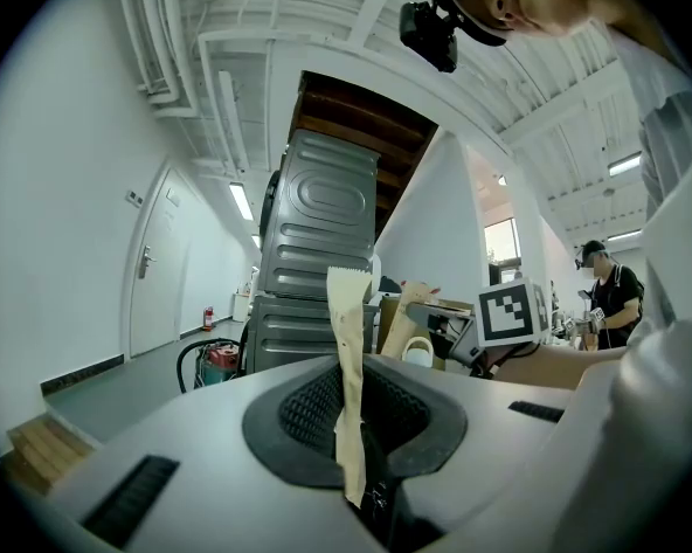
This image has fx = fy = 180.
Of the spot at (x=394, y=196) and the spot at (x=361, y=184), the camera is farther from the spot at (x=394, y=196).
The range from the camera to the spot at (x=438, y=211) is 1.46m.
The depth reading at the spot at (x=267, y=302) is 0.64m.
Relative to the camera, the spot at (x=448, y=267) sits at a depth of 1.31m.
